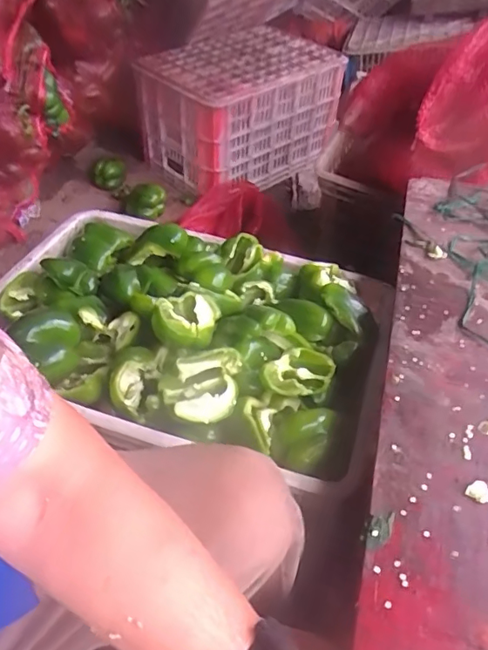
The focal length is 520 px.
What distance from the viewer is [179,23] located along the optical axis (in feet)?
4.203

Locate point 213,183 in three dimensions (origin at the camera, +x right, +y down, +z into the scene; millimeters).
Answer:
(-79, -361, 1314)

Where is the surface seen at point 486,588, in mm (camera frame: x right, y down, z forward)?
(180, 195, 382)

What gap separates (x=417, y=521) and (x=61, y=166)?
4.589 ft

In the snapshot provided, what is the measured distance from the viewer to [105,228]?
777 millimetres

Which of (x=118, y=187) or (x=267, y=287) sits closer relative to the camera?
(x=267, y=287)

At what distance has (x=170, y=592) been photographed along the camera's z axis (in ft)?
0.801

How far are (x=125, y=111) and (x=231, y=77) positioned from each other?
33.5cm

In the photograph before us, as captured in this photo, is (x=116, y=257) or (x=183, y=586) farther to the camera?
(x=116, y=257)

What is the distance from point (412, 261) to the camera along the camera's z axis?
671 mm

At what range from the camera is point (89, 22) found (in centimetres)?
113.5

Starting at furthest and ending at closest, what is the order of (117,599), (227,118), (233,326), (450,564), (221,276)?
(227,118) > (221,276) > (233,326) > (450,564) > (117,599)

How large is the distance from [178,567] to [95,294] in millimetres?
502

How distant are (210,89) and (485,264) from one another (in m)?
0.889

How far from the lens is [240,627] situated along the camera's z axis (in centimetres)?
25.1

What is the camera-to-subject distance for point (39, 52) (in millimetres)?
1057

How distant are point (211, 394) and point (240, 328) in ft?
0.307

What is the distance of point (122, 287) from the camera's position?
0.700m

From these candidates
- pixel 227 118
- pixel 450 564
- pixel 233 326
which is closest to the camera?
pixel 450 564

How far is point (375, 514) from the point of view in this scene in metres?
0.417

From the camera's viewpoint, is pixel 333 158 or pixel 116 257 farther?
pixel 333 158

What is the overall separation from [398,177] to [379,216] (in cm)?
10.0

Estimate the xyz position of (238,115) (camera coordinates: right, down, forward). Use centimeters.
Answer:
(-1.4, -51.3, 126.3)
